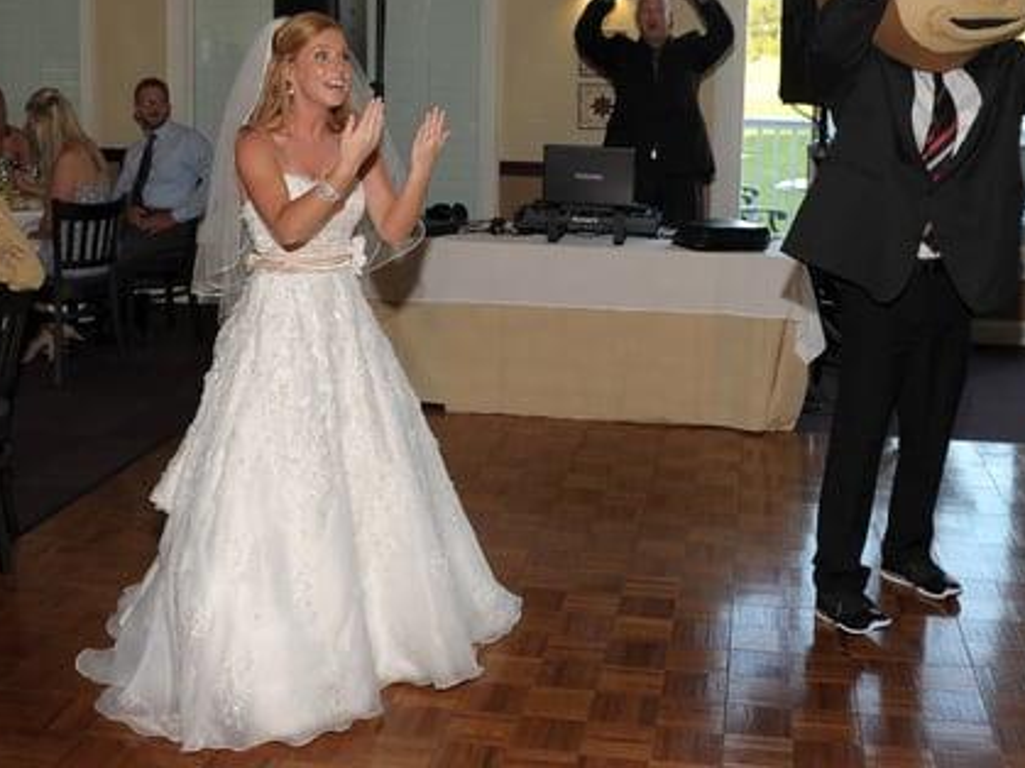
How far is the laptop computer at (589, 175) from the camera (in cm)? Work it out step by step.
Edges: (542, 175), (635, 175)
Actual size ~ 37.4 cm
Size in the image = 635 - 542 = 93 px
Focal length ~ 1460 px
Distance = focal length * actual size / size in the image = 1460 * 37.4 / 93 = 587.1 cm
